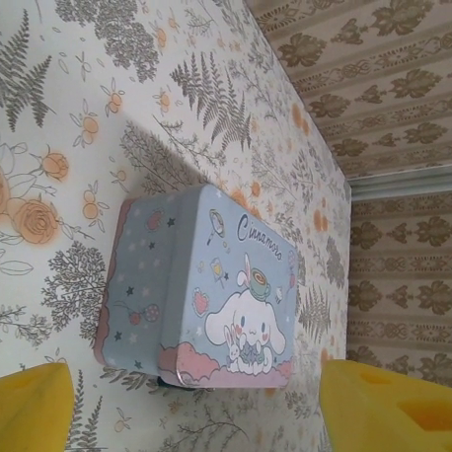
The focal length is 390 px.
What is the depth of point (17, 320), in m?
0.220
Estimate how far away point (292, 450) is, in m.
0.522
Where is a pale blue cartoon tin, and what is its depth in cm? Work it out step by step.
Location: (198, 310)
Edge pixels: (191, 386), (205, 185)
Size in pixels = sqrt((205 - 191)^2 + (386 - 185)^2) = 201 px
Actual size ≈ 12.4 cm
Distance = focal length * actual size / size in pixels = 390 * 12.4 / 201 = 24.1 cm
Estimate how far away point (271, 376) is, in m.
0.315
